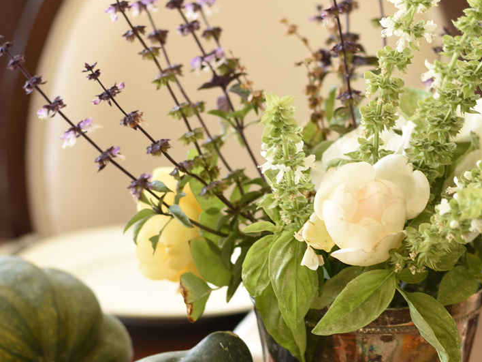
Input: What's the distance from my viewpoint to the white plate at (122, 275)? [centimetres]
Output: 104.1
